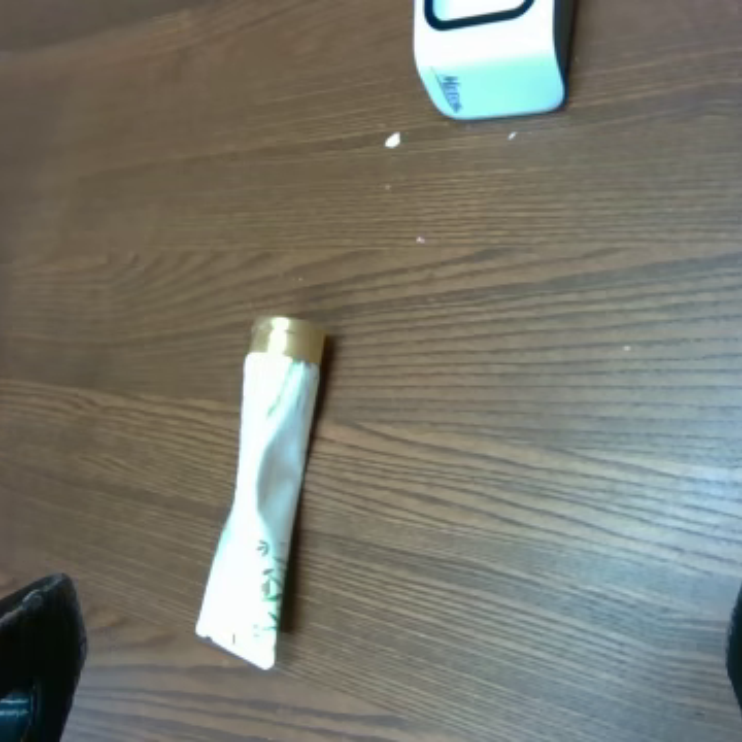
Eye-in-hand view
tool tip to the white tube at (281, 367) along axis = 31cm
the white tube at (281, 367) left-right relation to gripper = Left
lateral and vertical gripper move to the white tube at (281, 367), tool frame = Left 8cm; down 10cm
